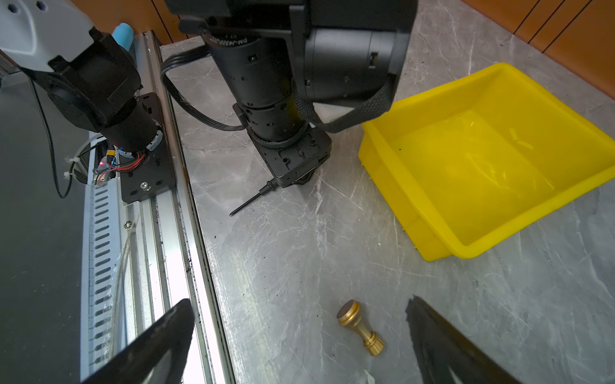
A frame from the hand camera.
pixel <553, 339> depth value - 9 in.
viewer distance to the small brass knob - 8 in.
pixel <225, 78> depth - 6 in.
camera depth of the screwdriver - No screwdriver visible.
